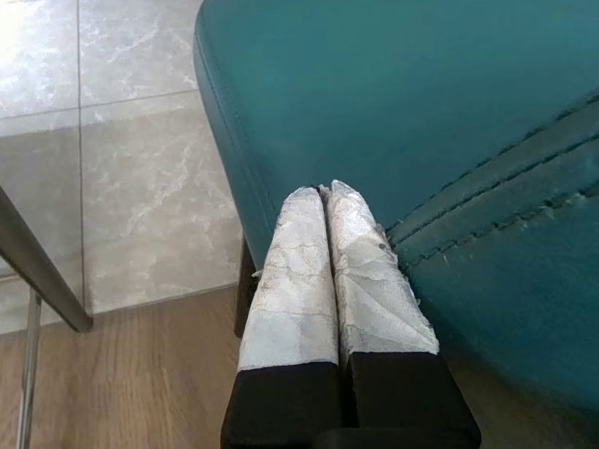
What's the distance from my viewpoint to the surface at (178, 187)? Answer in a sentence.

Measured from the camera, the surface at (178, 187) is 100.0 centimeters away.

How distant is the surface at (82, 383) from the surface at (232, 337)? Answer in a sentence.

distance from the surface at (232, 337) to the surface at (82, 383) is roughly 25.0 centimeters

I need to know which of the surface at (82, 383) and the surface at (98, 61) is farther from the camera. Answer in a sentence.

In this photo, of the surface at (82, 383) and the surface at (98, 61), the more distant one is the surface at (98, 61).

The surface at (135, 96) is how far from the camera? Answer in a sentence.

The estimated depth of the surface at (135, 96) from the camera is 116.0 centimeters.

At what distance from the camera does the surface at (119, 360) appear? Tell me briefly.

The surface at (119, 360) is at a depth of 77.4 centimeters.

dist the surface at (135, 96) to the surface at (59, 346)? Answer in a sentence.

The surface at (59, 346) lies at a distance from the surface at (135, 96) of about 64.7 centimeters.

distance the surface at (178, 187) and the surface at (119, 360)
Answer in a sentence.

Going straight from the surface at (178, 187) to the surface at (119, 360) covers 38.1 centimeters.

